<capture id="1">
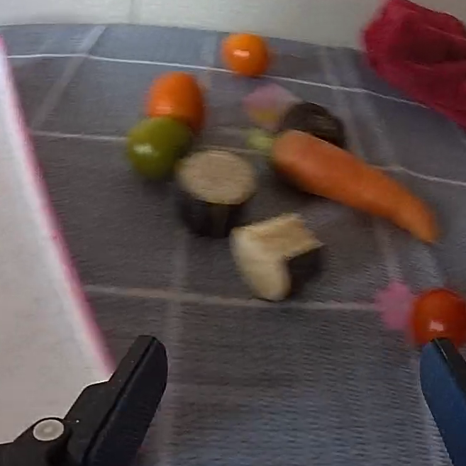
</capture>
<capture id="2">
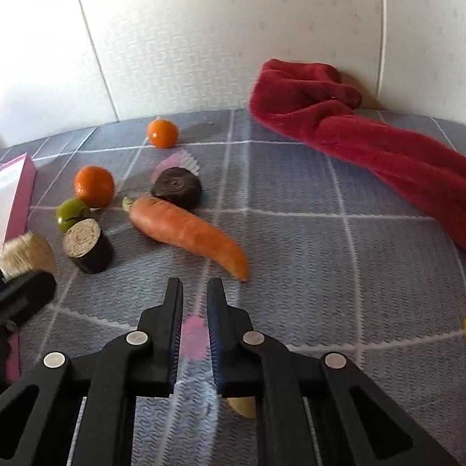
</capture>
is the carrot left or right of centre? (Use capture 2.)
Left.

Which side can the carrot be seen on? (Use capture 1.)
Right.

